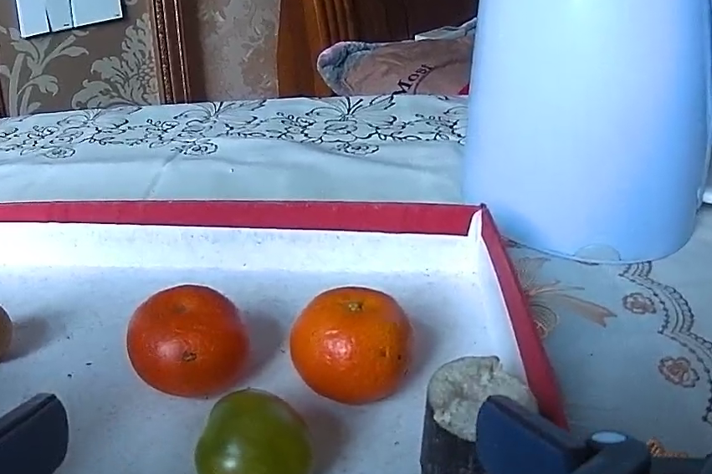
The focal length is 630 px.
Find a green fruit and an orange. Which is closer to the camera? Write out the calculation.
Green fruit: at (255, 456), depth ≈ 16.4 cm
Orange: at (353, 335), depth ≈ 20.0 cm
Comparison: 16.4 < 20.0
Answer: green fruit
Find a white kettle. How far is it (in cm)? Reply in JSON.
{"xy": [599, 112], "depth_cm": 27.1}
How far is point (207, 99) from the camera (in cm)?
117.4
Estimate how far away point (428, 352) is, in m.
0.234
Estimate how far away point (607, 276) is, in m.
0.277
